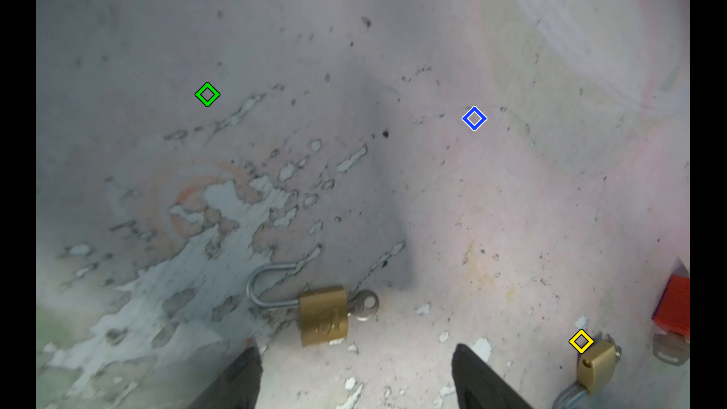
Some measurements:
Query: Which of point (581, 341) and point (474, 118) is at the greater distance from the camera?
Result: Point (581, 341).
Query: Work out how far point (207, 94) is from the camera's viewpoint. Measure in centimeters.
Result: 8.0 centimetres.
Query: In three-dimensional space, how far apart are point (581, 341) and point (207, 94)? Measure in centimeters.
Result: 28.2 centimetres.
